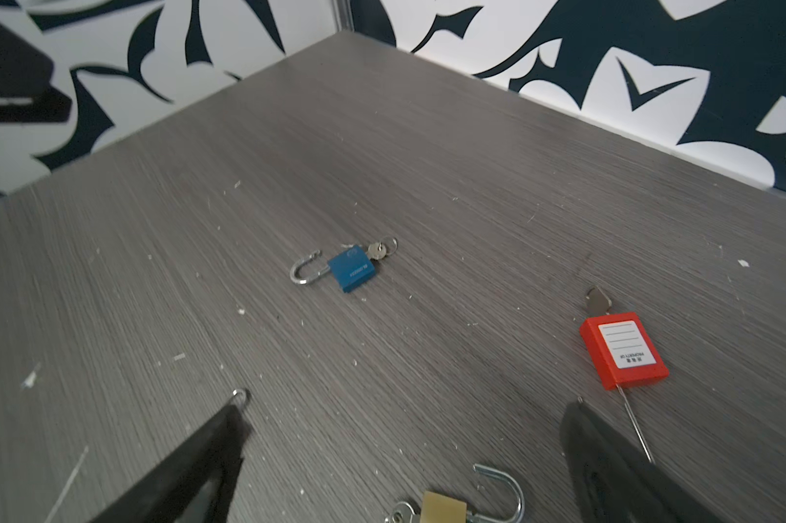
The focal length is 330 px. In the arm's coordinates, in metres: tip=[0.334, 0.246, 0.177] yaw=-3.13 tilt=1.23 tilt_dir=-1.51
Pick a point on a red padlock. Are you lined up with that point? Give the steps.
Red padlock: at (623, 350)
Spot straight below the gripper: (431, 498)
Offset right in the image ≈ 0.144 m
Offset up in the image ≈ 0.075 m
Image right, in the arm's axes = (cos(yaw), sin(yaw)) = (cos(-3.13), sin(-3.13)) = (-1.000, -0.012)
Image up, in the arm's axes = (-sin(yaw), cos(yaw)) = (0.012, -1.000)
Move = offset right * image right + offset up * image up = 0.144 * (-1.000, -0.012) + 0.075 * (0.012, -1.000) = (-0.143, -0.077) m
New position = tip + move = (0.334, 0.246) + (-0.143, -0.077) = (0.191, 0.169) m
Length of the move = sqrt((-0.143)^2 + (-0.077)^2) = 0.162 m
Lined up (within 0.02 m)? 0.162 >= 0.02, so no
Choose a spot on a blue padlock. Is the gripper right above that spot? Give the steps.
Blue padlock: at (351, 270)
Spot straight below the gripper: (431, 498)
Offset right in the image ≈ -0.063 m
Offset up in the image ≈ 0.159 m
Image right, in the arm's axes = (cos(yaw), sin(yaw)) = (cos(-3.13), sin(-3.13)) = (-1.000, -0.012)
Image up, in the arm's axes = (-sin(yaw), cos(yaw)) = (0.012, -1.000)
Move = offset right * image right + offset up * image up = -0.063 * (-1.000, -0.012) + 0.159 * (0.012, -1.000) = (0.065, -0.158) m
New position = tip + move = (0.334, 0.246) + (0.065, -0.158) = (0.399, 0.088) m
Length of the move = sqrt(0.065^2 + (-0.158)^2) = 0.171 m
Lined up (within 0.02 m)? 0.171 >= 0.02, so no
